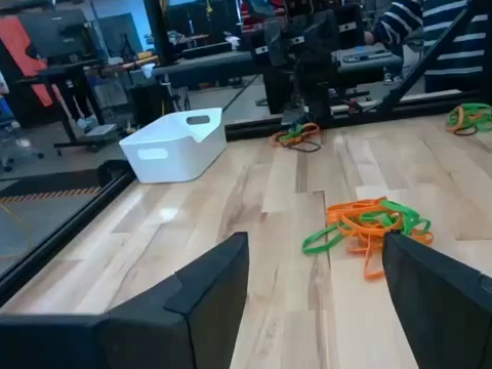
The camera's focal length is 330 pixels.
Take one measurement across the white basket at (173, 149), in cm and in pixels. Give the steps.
Real size ≈ 20.0 cm
Opposite edges: (125, 154), (226, 140)
Size in pixels = √((226 − 125)² + (154 − 140)²) = 102 px
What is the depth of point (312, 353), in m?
0.256
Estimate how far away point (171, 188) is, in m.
0.573
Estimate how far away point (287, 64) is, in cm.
54.5
